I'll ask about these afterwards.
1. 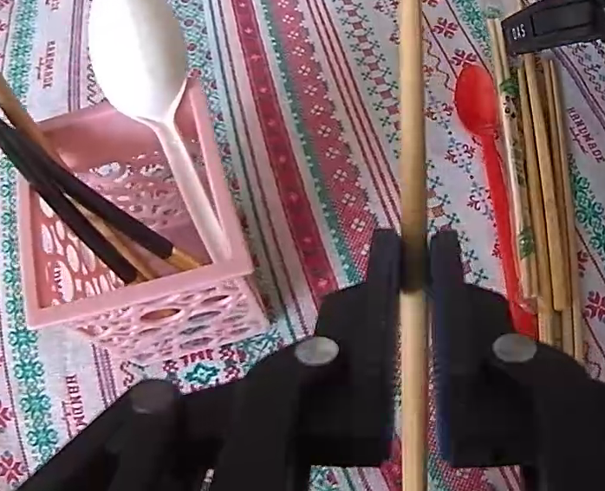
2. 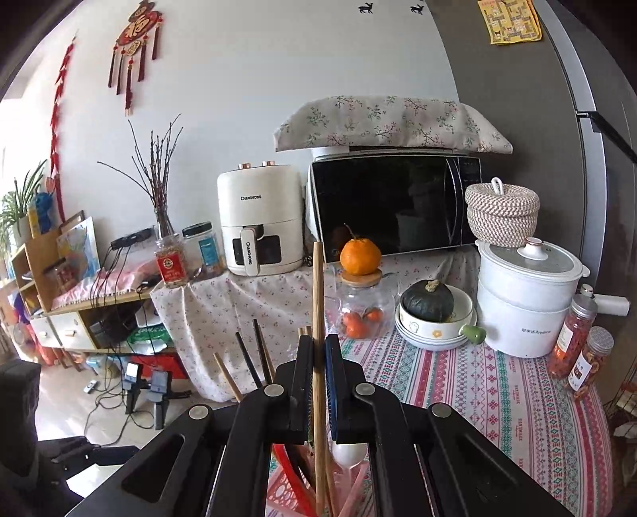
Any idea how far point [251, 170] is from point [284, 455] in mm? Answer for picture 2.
It's about 580 mm.

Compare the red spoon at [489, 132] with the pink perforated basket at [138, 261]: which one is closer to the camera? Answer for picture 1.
The pink perforated basket is closer.

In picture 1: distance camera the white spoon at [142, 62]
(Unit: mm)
Somewhere near 165 mm.

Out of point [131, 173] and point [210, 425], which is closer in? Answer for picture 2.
Point [210, 425] is closer to the camera.

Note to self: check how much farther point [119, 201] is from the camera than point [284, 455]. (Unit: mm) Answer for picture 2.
575 mm more distance.

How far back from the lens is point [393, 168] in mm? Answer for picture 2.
About 499 mm from the camera.

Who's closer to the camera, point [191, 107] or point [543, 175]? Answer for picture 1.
Point [191, 107], by the look of it.

